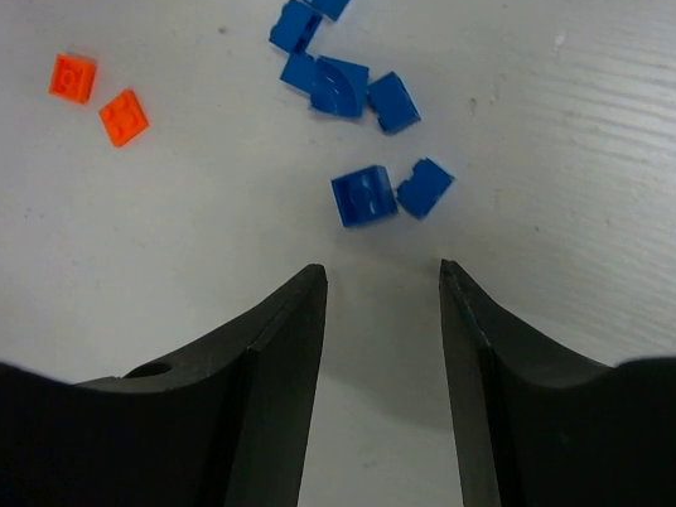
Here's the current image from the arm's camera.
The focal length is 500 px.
Question: If a horizontal line swept down the image from its top edge, which would it touch first, the tiny blue lego at pixel [365, 198] or the orange brick at pixel [124, 117]?
Answer: the orange brick

Question: Would moving the gripper leftward in the image take it from the orange brick at pixel [124, 117] toward the tiny blue lego at pixel [365, 198]?
Answer: no

Question: If this photo were flipped horizontally, which side of the tiny blue lego at pixel [365, 198] would the orange brick at pixel [124, 117] appear on, right or left?
Answer: right

